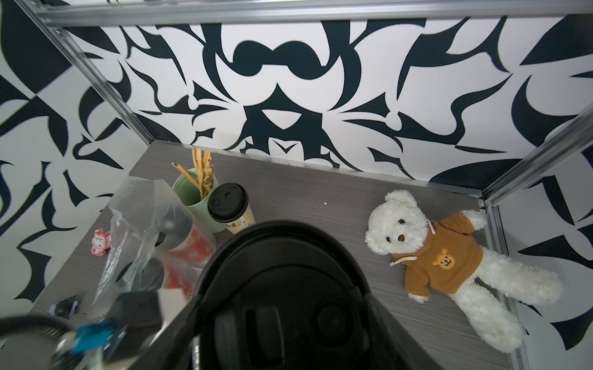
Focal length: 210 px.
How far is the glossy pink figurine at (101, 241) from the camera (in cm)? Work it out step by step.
Actual size ~ 7.0 cm
Edges: (101, 255), (102, 229)
Apparent size = sqrt((102 - 101)**2 + (255 - 229)**2) = 26 px
Distance from the camera = focal length * actual size / apparent size = 210 * 7.0 / 26 = 56.5 cm
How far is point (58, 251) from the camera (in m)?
0.644
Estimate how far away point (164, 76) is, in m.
0.595
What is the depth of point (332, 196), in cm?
62.1
